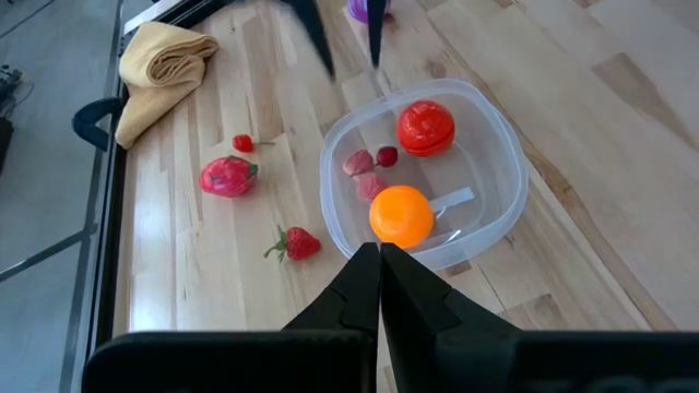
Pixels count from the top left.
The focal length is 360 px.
Query: On which side of the red tomato at (426, 120), right or left as the camera sees it, should a brace go so it doesn't tip when the gripper pulls it sideways?
Result: left
Query: To crop this photo so the strawberry at (299, 245) is cut out but the red tomato at (426, 120) stays in, which side should be trimmed: right or left?
Result: left
